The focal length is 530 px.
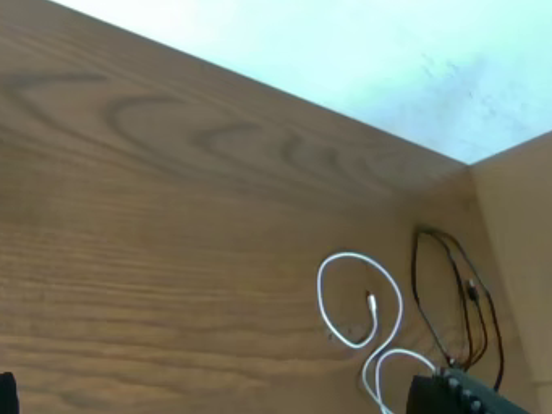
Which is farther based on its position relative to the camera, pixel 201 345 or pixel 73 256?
pixel 201 345

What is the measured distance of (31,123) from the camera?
0.402 meters

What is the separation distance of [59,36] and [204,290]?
0.866 feet

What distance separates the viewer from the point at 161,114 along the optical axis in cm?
51.1

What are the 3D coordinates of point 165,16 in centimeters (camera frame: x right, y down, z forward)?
(-10.9, -18.8, 51.2)

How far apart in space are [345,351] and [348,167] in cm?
25.9

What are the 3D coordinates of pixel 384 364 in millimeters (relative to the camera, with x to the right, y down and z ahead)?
(127, 188, 641)

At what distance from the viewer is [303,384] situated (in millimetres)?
529

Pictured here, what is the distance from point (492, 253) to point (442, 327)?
297 mm

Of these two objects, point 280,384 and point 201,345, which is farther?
point 280,384

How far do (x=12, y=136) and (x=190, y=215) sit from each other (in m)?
0.175

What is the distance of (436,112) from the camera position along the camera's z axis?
2.735ft

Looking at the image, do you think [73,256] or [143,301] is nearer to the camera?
[73,256]

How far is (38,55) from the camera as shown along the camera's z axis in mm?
427

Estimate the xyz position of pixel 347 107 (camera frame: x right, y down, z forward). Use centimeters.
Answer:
(9.8, -14.1, 76.6)

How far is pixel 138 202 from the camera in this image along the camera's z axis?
1.488ft

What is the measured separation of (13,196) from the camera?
37.1 cm

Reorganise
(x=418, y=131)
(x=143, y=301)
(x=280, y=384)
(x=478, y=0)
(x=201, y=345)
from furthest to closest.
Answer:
(x=418, y=131)
(x=478, y=0)
(x=280, y=384)
(x=201, y=345)
(x=143, y=301)

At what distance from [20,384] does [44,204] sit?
133 mm

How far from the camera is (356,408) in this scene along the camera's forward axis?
57.8 centimetres

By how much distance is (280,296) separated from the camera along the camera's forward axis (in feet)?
1.803

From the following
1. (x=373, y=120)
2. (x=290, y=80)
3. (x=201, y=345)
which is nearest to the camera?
(x=201, y=345)

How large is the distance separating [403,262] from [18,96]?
552mm
